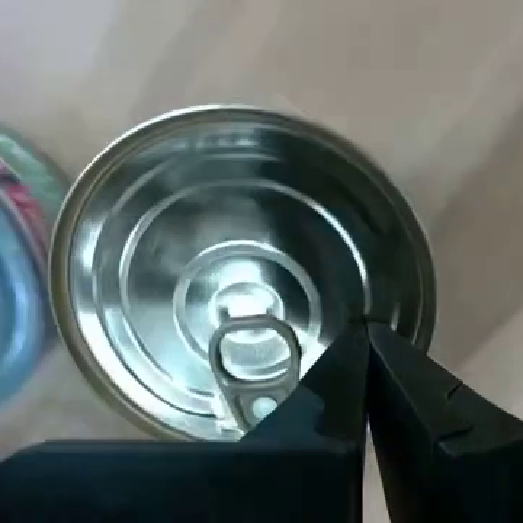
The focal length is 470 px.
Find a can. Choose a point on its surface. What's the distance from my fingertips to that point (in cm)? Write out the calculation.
Where the fingertips would meet: at (370, 347), depth ≈ 11.0 cm
Can: at (238, 234), depth ≈ 11.8 cm
Forward = object depth - fingertip depth = 11.8 - 11.0 = 0.8 cm
Right of the fingertips ≈ -3.2 cm
Down from the fingertips ≈ -2.7 cm
Distance = sqrt(forward^2 + right^2 + down^2) = sqrt(0.8^2 + (-3.2)^2 + (-2.7)^2) = 4.3 cm
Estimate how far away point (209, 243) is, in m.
0.12
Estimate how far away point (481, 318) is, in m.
0.13
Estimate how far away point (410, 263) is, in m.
0.12
